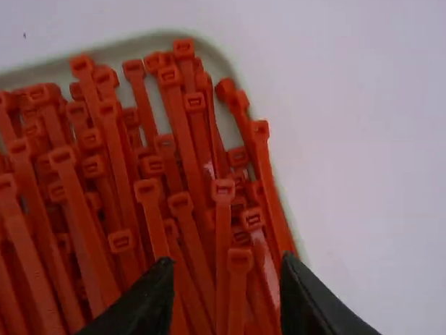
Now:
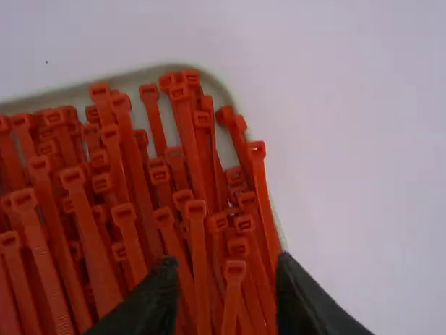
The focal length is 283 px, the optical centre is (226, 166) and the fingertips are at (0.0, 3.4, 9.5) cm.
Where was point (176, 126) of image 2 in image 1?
[165, 112]
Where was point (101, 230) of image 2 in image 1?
[95, 220]
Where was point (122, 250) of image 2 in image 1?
[120, 241]
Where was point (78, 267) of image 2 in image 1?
[68, 262]
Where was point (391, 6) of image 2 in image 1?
out of view
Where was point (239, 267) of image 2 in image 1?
[243, 257]
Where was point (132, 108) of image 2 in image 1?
[120, 84]
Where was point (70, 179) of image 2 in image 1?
[59, 160]
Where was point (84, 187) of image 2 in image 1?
[76, 170]
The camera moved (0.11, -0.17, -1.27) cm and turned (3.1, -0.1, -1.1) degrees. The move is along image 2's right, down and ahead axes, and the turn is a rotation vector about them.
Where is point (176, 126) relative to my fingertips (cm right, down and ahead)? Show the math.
In image 1: (165, 112)
Lens distortion: small
Without the rotation = (165, 112) rotated by (-3.1, 0.1, 1.1) degrees = (167, 127)
Disparity in x = 167 - 176 = -9 px, too small to triangulate
Depth by eye ≈ 14.5 cm
Right of the camera = (x - centre x) · depth / focal length = (176 - 226) · 14.5 / 283 = -2.6 cm
Down from the camera = (y - centre y) · depth / focal length = (126 - 166) · 14.5 / 283 = -2.0 cm
Offset = (right, down, depth) - fingertips = (-2.6, -2.0, 14.5) - (0.0, 3.4, 9.5) = (-2.6, -5.4, 5.0) cm
Between the fingers? no
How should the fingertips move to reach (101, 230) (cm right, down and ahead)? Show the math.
In image 1: (95, 220)
Lens distortion: small
Without the rotation = (95, 220) rotated by (-3.1, 0.1, 1.1) degrees = (93, 233)
Disparity in x = 93 - 101 = -8 px, too small to triangulate
Depth by eye ≈ 12.0 cm
Right of the camera = (x - centre x) · depth / focal length = (101 - 226) · 12.0 / 283 = -5.3 cm
Down from the camera = (y - centre y) · depth / focal length = (230 - 166) · 12.0 / 283 = 2.7 cm
Offset = (right, down, depth) - fingertips = (-5.3, 2.7, 12.0) - (0.0, 3.4, 9.5) = (-5.3, -0.7, 2.5) cm
Between the fingers? no
